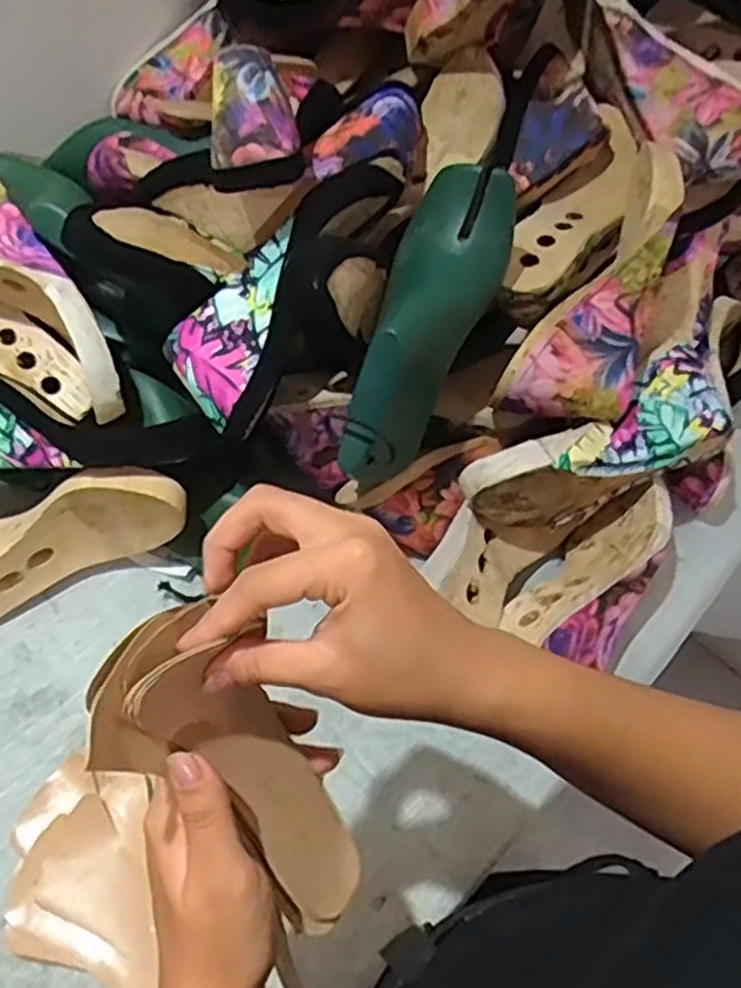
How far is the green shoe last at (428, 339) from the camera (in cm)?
52.7
